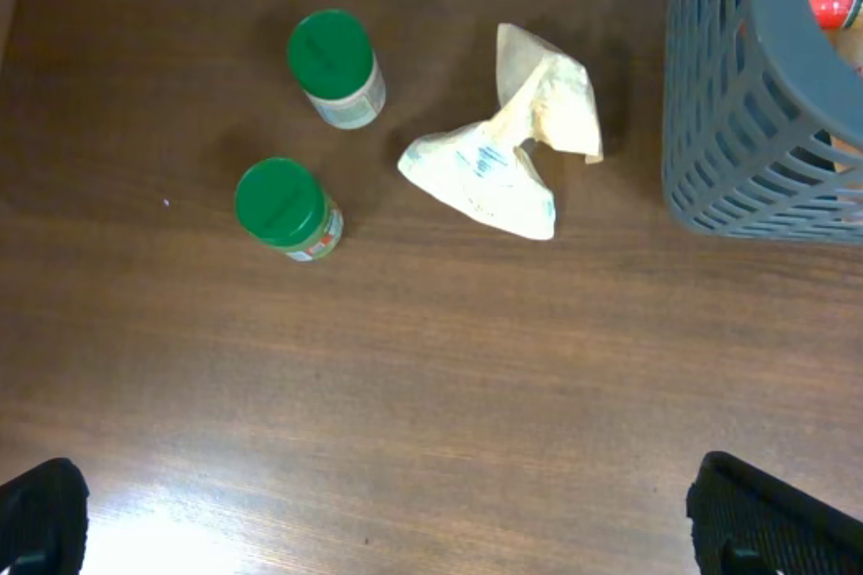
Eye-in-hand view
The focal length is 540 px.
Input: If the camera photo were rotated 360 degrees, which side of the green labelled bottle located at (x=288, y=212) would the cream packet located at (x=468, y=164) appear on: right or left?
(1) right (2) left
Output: (1)
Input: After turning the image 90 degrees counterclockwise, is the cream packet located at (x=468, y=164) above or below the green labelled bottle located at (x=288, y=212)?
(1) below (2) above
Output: (2)
